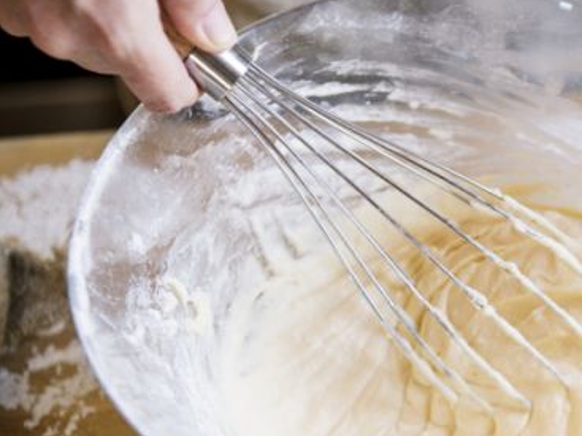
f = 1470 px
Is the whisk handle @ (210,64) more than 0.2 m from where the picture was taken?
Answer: Yes.
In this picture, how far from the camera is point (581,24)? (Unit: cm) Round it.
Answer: Roughly 56 cm.
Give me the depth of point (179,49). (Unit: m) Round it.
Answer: Roughly 0.51 m.
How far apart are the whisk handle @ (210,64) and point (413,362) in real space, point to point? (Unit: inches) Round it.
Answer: Roughly 5 in.
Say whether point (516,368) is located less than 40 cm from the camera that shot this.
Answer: No.
